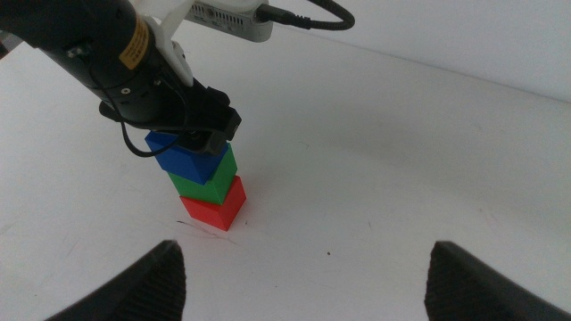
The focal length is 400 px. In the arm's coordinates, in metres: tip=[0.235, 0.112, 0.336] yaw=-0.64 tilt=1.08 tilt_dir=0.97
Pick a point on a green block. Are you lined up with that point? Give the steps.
Green block: pixel (211, 192)
Where the gripper would land if lowered straight down: below the picture
Gap right in the picture ~ -0.099 m
Gap up in the picture ~ 0.200 m
Picture right, in the arm's axes = (cos(yaw), sin(yaw)) = (cos(-0.64), sin(-0.64)) = (0.802, -0.597)
Picture up, in the arm's axes = (-sin(yaw), cos(yaw)) = (0.597, 0.802)
Move = gap right * picture right + gap up * picture up = -0.099 * (0.802, -0.597) + 0.200 * (0.597, 0.802) = (0.040, 0.220) m
Target = tip + move = (0.235, 0.112) + (0.040, 0.220) = (0.275, 0.332) m
Length of the move = sqrt(0.040**2 + 0.220**2) = 0.224 m
Lined up (within 0.02 m)? 0.224 >= 0.02, so no
